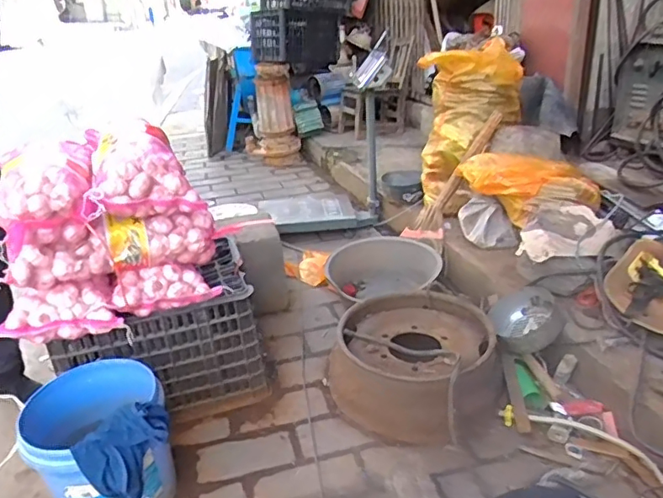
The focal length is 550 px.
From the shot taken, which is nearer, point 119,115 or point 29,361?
point 119,115

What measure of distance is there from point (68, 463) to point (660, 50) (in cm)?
203.3

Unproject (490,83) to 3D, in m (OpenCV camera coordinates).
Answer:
(0.590, -0.611, 2.051)

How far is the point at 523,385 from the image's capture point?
1389 mm

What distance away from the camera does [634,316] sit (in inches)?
50.43

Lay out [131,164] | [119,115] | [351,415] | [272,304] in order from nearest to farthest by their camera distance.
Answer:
[131,164]
[351,415]
[119,115]
[272,304]

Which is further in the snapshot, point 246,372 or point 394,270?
point 394,270

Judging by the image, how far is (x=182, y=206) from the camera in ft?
4.080

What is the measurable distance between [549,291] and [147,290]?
103.4cm

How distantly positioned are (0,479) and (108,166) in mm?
980

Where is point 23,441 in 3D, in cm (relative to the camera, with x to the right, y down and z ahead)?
(-56.1, 35.0, 101.0)

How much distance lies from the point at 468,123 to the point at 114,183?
53.20 inches

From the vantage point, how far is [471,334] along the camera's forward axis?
147.2cm

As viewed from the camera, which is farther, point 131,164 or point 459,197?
point 459,197

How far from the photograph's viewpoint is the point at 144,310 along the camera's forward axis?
4.182ft

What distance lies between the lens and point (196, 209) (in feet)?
4.136

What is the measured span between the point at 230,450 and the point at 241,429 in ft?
0.242

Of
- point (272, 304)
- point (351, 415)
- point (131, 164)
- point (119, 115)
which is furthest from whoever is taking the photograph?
point (272, 304)

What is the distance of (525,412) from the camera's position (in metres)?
1.333

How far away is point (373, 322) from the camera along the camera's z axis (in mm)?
1552

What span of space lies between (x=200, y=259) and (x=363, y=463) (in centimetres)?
61.1

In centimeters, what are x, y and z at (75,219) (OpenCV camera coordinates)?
(-52.5, -6.0, 113.5)

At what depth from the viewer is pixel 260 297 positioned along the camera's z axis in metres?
1.933
